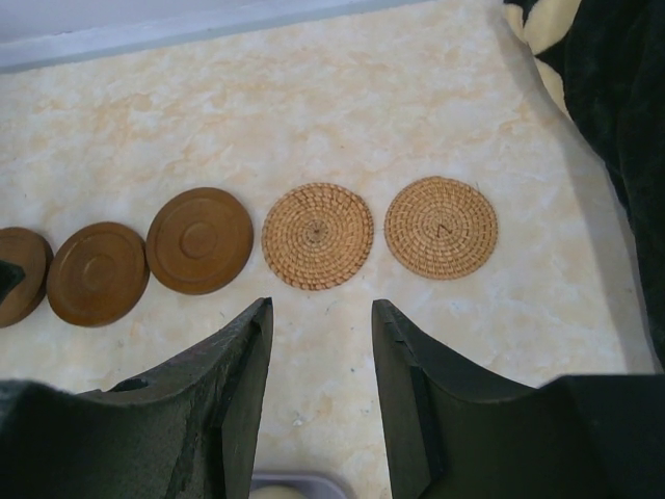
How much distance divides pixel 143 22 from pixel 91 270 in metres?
0.32

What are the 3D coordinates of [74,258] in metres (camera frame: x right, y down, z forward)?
(-0.268, 0.006, 0.419)

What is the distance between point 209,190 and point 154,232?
69 millimetres

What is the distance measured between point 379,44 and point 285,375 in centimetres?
36.3

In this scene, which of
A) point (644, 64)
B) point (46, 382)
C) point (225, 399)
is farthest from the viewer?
point (46, 382)

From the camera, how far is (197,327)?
38.1 cm

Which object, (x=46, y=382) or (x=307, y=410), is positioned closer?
(x=307, y=410)

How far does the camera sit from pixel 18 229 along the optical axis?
43.9 centimetres

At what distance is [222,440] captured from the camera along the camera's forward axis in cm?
7.9

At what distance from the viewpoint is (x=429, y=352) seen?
0.09 meters

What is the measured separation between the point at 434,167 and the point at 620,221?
0.17m

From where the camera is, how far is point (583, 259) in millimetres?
342

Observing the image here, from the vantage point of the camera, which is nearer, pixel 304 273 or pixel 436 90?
pixel 304 273

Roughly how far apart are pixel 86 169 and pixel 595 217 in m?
0.53

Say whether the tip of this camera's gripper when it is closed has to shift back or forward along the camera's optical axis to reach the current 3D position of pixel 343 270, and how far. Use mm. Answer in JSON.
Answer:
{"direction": "forward", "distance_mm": 221}

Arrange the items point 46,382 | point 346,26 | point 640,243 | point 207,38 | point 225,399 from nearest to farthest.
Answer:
point 225,399 < point 640,243 < point 46,382 < point 346,26 < point 207,38

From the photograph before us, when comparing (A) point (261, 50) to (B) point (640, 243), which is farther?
(A) point (261, 50)

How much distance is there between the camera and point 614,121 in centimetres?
32.5

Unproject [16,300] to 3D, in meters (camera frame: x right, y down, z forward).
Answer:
(-0.324, 0.049, 0.412)

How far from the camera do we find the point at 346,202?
391mm

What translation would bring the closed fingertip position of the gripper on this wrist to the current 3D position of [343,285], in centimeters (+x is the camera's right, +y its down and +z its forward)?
(1.4, 0.9, 22.1)

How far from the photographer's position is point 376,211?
0.39 meters

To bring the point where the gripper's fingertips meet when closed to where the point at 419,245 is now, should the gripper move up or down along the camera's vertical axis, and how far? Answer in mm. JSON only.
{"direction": "up", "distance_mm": 26}

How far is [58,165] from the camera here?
1.547 feet

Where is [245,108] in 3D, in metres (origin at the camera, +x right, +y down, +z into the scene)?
(-0.096, -0.160, 0.451)

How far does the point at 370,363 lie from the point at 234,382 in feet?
0.89

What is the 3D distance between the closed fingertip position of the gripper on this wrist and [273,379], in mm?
229
